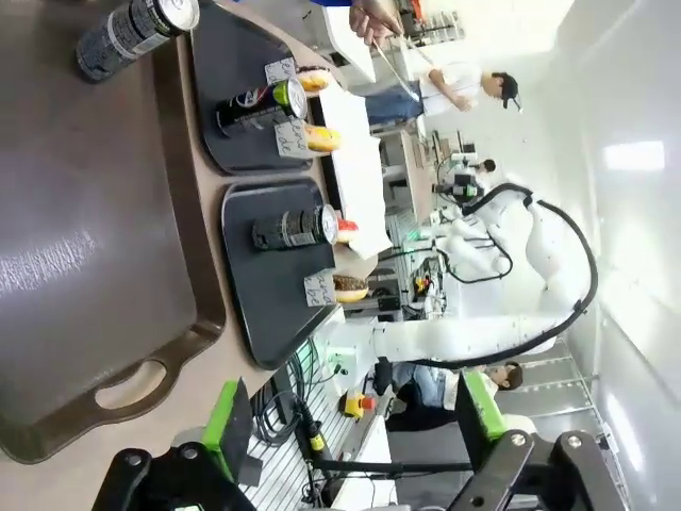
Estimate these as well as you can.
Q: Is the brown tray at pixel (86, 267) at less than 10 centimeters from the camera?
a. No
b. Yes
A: a.
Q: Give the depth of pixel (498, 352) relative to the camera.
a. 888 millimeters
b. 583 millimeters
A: a.
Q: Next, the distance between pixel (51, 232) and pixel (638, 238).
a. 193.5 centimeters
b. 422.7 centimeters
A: b.
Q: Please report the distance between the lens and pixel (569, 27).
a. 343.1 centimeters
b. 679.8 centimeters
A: a.
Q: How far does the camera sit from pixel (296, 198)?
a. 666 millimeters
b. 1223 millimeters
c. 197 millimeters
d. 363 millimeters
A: a.
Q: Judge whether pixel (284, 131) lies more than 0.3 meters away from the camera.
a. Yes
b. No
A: a.
